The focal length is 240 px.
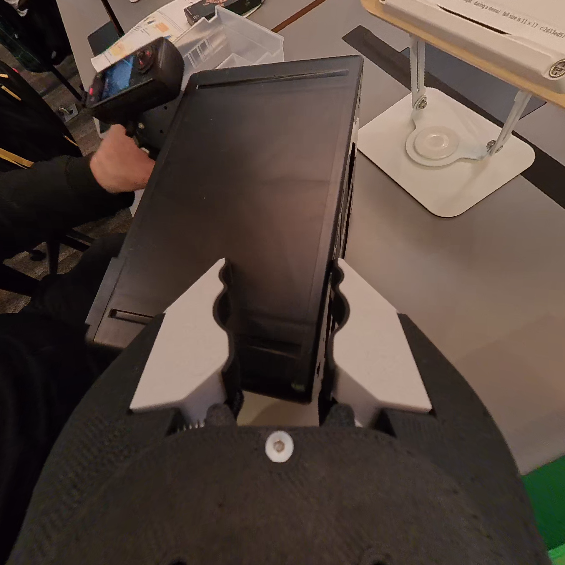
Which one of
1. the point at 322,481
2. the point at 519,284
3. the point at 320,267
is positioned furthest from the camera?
the point at 519,284

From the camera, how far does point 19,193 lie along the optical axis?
311 mm

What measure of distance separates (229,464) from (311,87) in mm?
234

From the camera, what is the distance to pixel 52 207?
1.063 ft

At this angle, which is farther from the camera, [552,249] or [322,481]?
[552,249]

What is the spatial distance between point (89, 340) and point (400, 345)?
0.181 m

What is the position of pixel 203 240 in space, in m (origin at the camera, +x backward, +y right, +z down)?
(-0.160, -0.053, -0.028)

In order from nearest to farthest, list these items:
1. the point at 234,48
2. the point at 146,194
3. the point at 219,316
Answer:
the point at 219,316
the point at 146,194
the point at 234,48

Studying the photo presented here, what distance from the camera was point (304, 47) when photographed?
1.719 ft

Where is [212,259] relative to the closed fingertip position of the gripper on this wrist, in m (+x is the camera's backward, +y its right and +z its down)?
(-0.002, -0.046, 0.000)

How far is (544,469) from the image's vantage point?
242mm

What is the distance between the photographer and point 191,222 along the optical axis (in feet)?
0.547

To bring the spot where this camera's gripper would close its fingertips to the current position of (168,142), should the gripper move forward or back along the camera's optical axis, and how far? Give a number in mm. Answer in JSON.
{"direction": "forward", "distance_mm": 44}

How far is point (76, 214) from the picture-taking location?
335 millimetres

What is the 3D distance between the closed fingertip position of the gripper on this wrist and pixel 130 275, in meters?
0.106

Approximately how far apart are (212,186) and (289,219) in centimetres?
6.7

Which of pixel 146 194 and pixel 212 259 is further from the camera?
pixel 146 194

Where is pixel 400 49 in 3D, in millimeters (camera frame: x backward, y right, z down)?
(-459, 229, -450)

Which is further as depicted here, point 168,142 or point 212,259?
point 168,142

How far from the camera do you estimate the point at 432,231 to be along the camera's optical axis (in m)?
0.343

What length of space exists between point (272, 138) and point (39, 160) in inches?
52.95

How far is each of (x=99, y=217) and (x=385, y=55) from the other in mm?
599

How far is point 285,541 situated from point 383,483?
0.065ft

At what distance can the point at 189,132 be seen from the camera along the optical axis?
0.196 m

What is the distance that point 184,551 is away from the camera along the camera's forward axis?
37 mm

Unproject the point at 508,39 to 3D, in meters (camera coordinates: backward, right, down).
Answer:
(-0.196, 0.187, -0.201)

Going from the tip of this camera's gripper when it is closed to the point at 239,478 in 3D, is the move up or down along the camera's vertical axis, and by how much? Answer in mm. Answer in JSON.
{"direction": "down", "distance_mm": 52}
